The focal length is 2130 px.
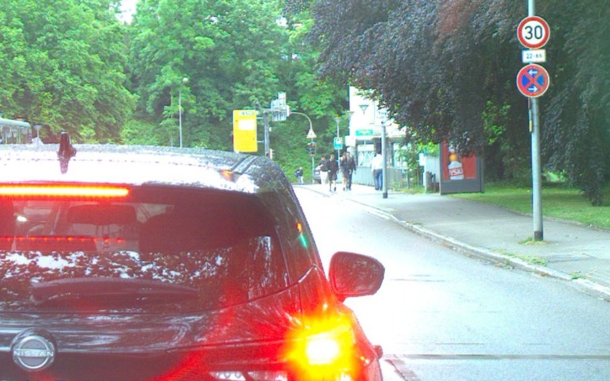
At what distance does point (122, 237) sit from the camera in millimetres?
5170

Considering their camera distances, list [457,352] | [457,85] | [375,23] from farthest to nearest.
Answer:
1. [457,85]
2. [375,23]
3. [457,352]

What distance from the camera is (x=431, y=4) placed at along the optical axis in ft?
186

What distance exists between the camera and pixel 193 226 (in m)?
5.30

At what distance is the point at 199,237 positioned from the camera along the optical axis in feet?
16.8

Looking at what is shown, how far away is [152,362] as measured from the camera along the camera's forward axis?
5124 millimetres

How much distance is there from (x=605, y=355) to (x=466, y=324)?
300cm

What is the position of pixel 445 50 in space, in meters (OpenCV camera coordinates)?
(3.58, -3.55, 54.56)

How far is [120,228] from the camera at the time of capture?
16.9 ft

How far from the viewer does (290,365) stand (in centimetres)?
516

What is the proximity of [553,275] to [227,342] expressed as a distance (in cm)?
2596

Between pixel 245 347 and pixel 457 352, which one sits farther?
pixel 457 352

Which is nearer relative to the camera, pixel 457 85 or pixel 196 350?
pixel 196 350

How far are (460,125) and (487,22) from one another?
1777 centimetres

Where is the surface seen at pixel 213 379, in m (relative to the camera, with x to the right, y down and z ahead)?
(-0.22, 0.46, 5.16)

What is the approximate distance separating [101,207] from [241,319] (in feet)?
1.56

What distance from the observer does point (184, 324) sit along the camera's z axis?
520 centimetres

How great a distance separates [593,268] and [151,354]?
84.3 ft

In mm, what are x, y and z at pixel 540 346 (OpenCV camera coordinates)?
(2088, 1371, 18953)

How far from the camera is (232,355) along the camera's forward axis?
205 inches

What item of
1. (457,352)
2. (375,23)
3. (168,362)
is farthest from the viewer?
(375,23)

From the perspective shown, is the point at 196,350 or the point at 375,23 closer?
the point at 196,350

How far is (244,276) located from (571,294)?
832 inches
